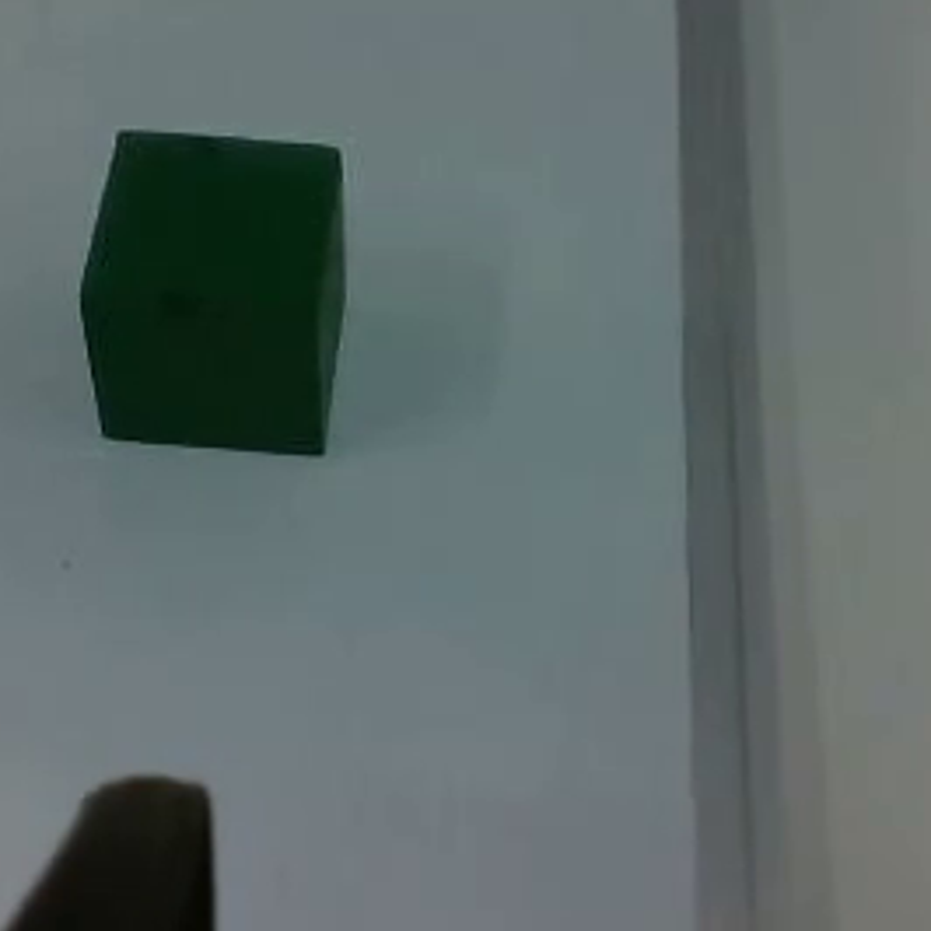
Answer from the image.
Tell me: right or left, which way does the green cube near (218, 243) have to move to be centred across the width of the photo?
right
Quick check: is the green cube near (218, 243) more than 1 inch wide?
yes
